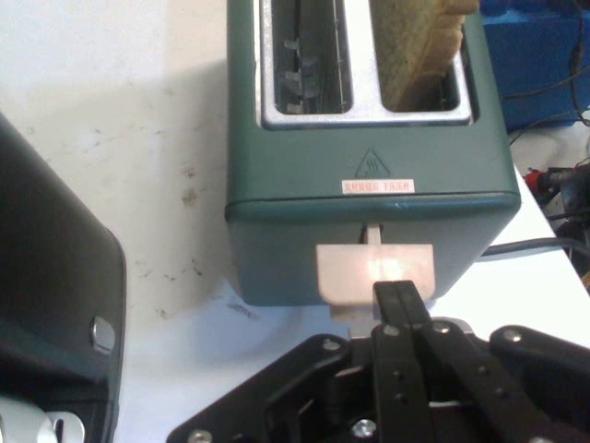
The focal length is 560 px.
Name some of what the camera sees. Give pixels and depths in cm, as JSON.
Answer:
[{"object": "beige plastic lever", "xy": [374, 271], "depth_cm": 23.3}]

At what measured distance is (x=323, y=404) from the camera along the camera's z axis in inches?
5.23

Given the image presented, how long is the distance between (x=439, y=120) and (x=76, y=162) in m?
0.279

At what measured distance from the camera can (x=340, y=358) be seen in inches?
5.19

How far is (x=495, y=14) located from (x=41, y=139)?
60.2 cm

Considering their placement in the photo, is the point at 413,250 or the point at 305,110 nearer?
the point at 413,250

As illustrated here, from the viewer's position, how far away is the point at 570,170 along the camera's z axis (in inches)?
29.42

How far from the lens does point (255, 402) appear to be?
0.114m

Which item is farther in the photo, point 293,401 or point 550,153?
point 550,153

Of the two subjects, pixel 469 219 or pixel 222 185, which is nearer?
pixel 469 219

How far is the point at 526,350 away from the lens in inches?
5.19

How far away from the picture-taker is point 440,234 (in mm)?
257

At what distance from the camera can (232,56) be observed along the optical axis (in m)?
0.264

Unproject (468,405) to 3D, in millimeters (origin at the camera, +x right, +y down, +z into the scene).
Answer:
(34, 36, 109)

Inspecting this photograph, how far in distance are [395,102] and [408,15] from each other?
0.043m

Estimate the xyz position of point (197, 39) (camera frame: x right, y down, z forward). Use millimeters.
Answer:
(-81, -150, 463)

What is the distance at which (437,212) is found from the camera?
237 millimetres
